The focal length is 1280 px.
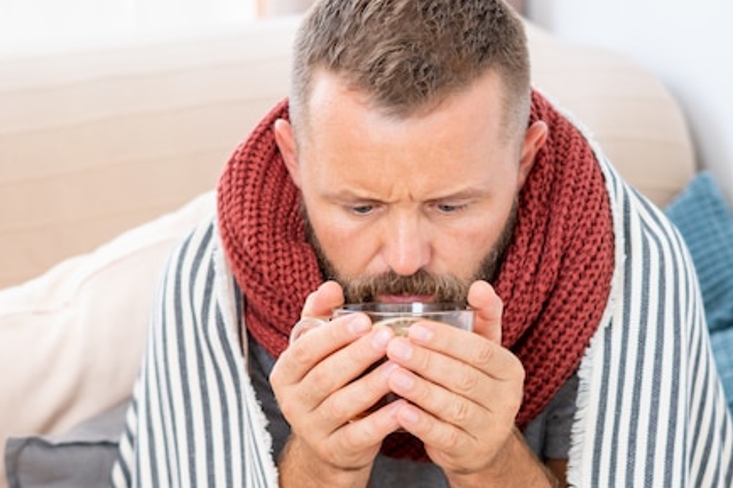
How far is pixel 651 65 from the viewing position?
194 centimetres

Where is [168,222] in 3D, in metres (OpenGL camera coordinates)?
(-0.24, 0.03, -1.55)

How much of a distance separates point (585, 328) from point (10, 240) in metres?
0.78

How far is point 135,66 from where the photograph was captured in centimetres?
173

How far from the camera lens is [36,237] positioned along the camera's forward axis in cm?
163

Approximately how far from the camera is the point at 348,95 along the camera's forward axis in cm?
112

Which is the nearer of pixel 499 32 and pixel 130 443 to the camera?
pixel 499 32

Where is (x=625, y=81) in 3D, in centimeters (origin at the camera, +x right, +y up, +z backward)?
(36, 23, -178)

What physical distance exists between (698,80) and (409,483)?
2.57ft

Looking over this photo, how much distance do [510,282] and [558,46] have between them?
0.70 m

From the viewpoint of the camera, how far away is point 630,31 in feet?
6.52

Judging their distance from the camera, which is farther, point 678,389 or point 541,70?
point 541,70

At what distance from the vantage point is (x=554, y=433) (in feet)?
4.26

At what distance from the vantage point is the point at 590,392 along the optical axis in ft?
3.95

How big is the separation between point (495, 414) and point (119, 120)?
0.81 m

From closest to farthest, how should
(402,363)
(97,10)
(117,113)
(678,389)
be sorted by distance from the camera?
(402,363) → (678,389) → (117,113) → (97,10)

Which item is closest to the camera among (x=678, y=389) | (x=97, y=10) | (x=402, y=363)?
(x=402, y=363)

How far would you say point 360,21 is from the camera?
1128mm

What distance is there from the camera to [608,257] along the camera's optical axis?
47.9 inches

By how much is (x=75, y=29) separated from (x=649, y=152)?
3.57 ft

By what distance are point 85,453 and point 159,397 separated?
0.14 m

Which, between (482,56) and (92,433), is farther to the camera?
(92,433)

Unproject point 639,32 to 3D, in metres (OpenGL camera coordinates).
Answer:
(0.42, 0.32, -1.96)
